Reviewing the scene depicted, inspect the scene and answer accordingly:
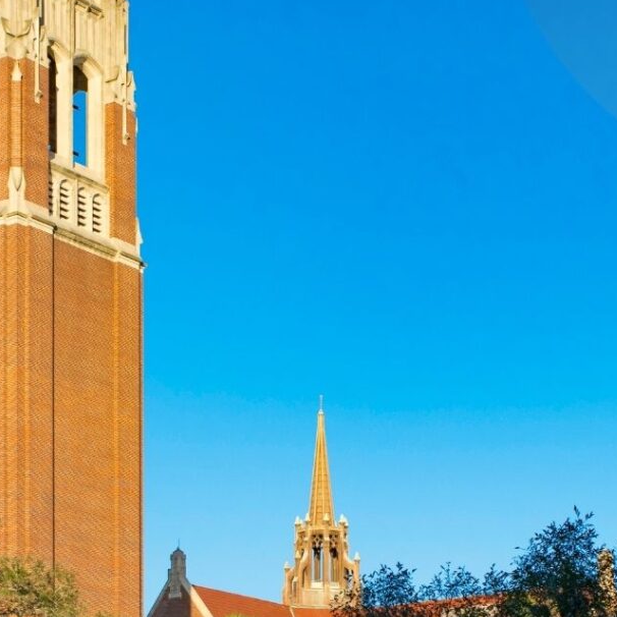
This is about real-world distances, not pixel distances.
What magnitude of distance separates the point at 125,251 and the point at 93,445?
310 inches

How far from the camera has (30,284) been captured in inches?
2749

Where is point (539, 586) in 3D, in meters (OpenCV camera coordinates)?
(3.33, 4.02, 27.53)

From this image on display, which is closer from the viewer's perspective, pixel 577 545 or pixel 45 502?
pixel 577 545

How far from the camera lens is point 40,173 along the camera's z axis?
2849 inches

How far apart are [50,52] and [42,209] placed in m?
7.64

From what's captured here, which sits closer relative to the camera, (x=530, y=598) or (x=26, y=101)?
(x=530, y=598)

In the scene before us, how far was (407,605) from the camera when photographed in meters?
30.2

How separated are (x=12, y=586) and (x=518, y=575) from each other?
26.9 m

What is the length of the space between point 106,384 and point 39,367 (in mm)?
4256

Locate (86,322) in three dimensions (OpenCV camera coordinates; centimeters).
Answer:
(-852, 53, 7310)

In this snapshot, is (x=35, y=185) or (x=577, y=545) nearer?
(x=577, y=545)

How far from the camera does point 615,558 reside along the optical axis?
27.3 m

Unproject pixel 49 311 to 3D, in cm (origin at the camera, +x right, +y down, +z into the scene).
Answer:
(-962, 9, 7085)

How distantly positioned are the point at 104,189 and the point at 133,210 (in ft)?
5.02

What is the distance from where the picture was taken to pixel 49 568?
2482 inches

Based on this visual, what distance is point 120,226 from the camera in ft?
247

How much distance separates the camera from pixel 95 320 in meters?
73.5

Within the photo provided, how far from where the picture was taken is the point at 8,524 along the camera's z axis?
221 ft

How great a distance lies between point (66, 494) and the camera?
231 ft

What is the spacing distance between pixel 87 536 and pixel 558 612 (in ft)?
150
